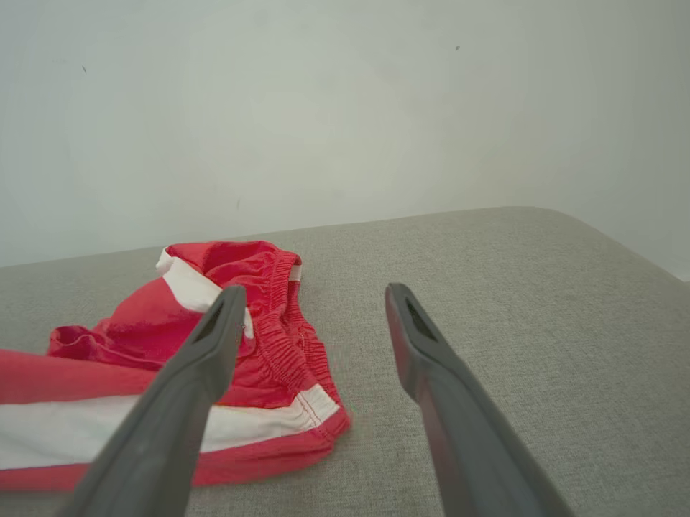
Say the depth of the spot at (x=40, y=433).
[A] 8 centimetres
[B] 17 centimetres
B
Say the depth of the spot at (x=440, y=161).
[A] 130 centimetres
[B] 267 centimetres
[C] 552 centimetres
[D] 63 centimetres
D
Say the depth of the spot at (x=344, y=201).
[A] 114 centimetres
[B] 202 centimetres
[C] 355 centimetres
[D] 65 centimetres
D
Say the depth of the spot at (x=260, y=495).
[A] 18 centimetres
[B] 9 centimetres
[C] 35 centimetres
A
Say the depth of the spot at (x=460, y=269).
[A] 35 centimetres
[B] 21 centimetres
A
Say the depth of the spot at (x=326, y=216).
[A] 66 centimetres
[B] 119 centimetres
A
Calculate the distance from the spot at (x=440, y=161) to the spot at (x=144, y=408).
[A] 133 centimetres
[B] 63 centimetres
[C] 30 centimetres
[D] 14 centimetres
B
